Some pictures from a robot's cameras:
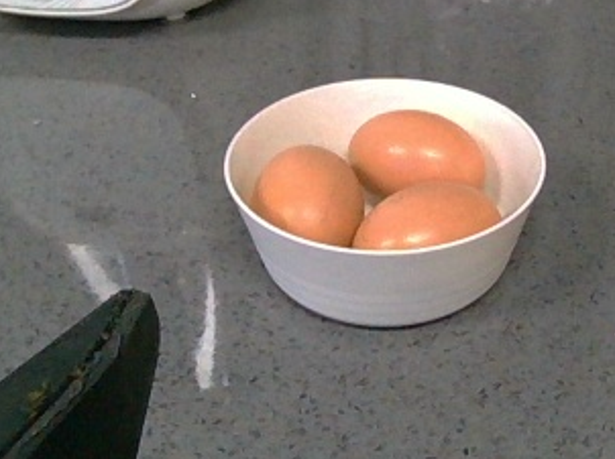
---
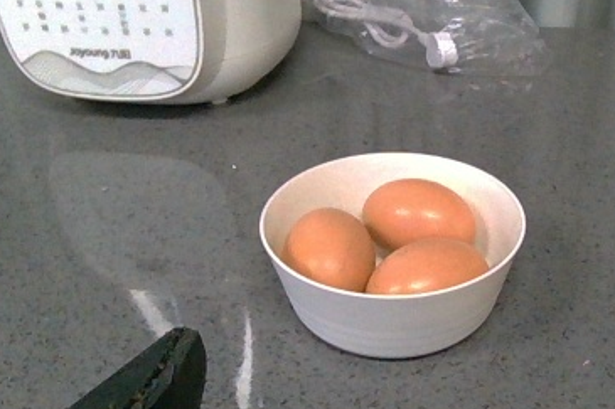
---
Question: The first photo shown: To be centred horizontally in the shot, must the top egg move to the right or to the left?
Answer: left

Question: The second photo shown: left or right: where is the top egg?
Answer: right

